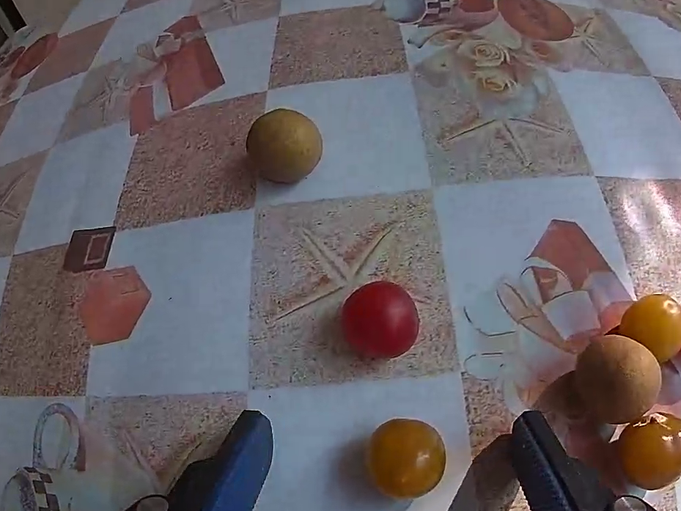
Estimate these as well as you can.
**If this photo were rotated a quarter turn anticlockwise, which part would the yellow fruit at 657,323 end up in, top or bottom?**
top

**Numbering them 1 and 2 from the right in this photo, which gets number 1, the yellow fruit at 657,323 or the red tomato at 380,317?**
the yellow fruit

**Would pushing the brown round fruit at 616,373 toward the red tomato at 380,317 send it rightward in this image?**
no

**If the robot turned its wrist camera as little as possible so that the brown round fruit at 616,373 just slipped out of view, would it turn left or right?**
left

